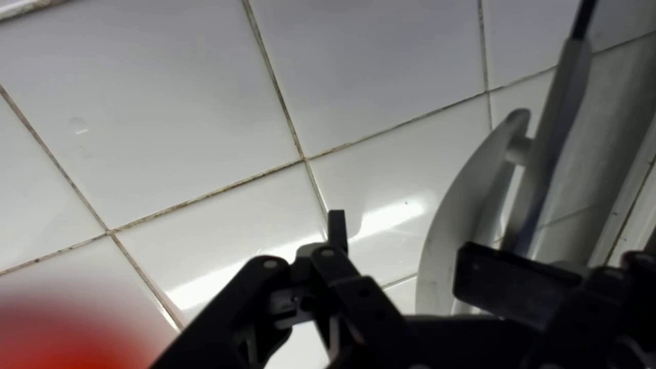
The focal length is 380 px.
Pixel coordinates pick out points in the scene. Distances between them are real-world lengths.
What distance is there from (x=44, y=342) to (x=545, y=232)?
337mm

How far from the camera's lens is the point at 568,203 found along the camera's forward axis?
26.8 centimetres

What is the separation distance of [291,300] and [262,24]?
12.6cm

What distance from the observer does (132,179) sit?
0.192 metres

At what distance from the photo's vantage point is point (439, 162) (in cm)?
22.9

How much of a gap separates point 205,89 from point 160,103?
22 mm

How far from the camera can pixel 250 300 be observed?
10.0cm

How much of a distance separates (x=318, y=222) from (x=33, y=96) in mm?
152

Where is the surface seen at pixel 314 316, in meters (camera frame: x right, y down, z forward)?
(-0.005, 0.042, 0.121)

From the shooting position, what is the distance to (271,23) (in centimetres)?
17.4

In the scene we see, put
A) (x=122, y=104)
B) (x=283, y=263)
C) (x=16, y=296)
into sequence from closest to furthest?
(x=283, y=263) → (x=122, y=104) → (x=16, y=296)

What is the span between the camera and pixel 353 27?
18.3cm

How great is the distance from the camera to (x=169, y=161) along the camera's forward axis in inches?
7.58

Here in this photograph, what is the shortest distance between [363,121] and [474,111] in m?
0.067

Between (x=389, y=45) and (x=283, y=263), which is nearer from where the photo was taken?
(x=283, y=263)

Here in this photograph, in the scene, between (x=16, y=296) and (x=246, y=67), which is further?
(x=16, y=296)

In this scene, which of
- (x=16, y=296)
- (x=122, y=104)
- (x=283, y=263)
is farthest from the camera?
(x=16, y=296)

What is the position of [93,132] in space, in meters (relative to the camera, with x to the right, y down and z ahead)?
(-0.113, -0.026, 0.178)

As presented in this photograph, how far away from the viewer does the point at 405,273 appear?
26.5 centimetres

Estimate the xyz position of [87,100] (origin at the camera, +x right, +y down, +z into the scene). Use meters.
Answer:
(-0.111, -0.040, 0.172)

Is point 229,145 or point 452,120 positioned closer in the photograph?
point 229,145

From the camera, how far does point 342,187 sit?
0.728 feet

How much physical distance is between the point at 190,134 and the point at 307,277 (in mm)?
108
